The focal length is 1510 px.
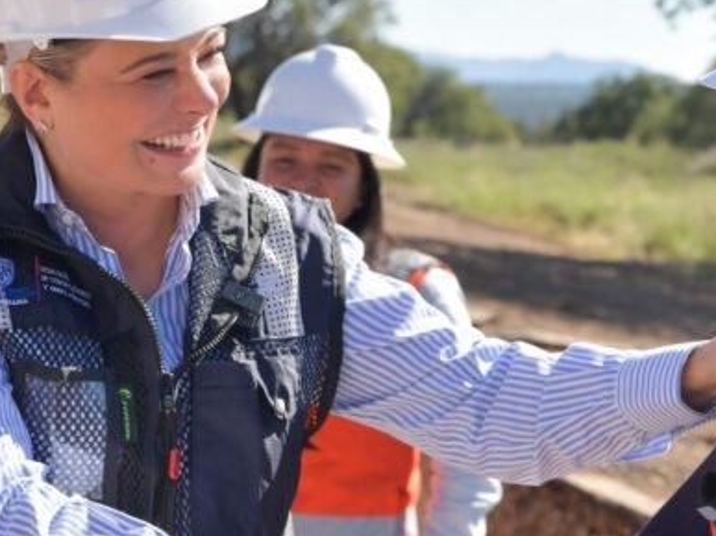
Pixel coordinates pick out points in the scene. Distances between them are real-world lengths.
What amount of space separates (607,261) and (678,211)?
3.67 meters

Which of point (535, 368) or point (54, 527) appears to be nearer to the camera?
point (54, 527)

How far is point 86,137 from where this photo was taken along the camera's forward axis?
7.91 feet

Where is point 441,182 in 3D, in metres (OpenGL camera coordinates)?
(1.50, 1.56, -27.16)

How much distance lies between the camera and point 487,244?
18980 mm

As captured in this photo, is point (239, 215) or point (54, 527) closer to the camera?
point (54, 527)

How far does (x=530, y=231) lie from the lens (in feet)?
70.8

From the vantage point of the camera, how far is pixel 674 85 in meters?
65.7

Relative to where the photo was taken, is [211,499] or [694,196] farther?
[694,196]

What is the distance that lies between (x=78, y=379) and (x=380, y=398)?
0.67 m

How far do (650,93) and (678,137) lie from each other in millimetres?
15685

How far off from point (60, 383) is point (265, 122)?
1.98 m

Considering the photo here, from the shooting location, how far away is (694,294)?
14.9 m

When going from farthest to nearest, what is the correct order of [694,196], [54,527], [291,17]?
[291,17] > [694,196] > [54,527]

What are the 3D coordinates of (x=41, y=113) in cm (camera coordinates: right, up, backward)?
(-51, 25, -246)

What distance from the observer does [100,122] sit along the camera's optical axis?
240cm

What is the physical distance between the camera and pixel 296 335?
8.20 feet

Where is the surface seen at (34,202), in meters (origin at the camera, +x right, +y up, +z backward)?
(-0.50, 0.10, -2.38)

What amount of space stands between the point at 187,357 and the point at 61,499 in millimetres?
317

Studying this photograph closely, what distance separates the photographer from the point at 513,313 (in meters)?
12.9

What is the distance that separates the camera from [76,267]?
2.33 meters

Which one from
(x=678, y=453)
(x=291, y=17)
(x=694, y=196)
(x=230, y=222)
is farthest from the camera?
(x=291, y=17)

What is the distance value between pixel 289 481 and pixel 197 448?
220 millimetres
